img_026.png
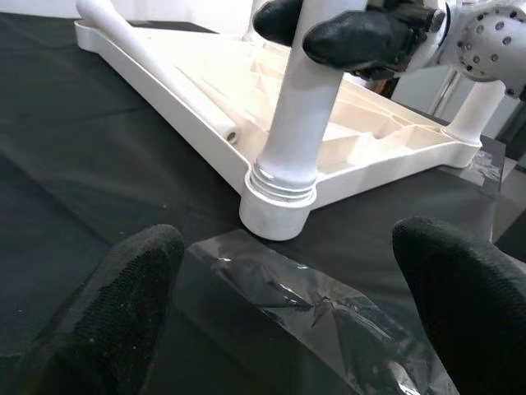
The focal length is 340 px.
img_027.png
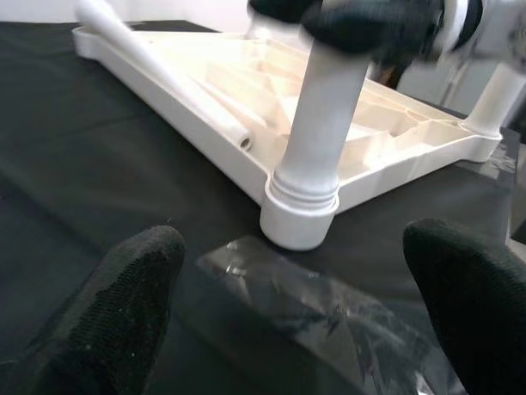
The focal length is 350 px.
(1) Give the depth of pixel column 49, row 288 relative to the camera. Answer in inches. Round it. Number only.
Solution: 8
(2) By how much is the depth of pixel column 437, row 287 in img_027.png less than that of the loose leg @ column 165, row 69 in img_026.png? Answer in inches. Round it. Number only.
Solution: 13
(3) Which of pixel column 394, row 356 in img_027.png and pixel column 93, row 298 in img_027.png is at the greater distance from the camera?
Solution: pixel column 394, row 356 in img_027.png
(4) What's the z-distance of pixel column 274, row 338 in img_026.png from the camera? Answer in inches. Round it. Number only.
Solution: 8
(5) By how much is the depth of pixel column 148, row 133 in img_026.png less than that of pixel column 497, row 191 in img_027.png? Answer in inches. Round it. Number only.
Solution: 3
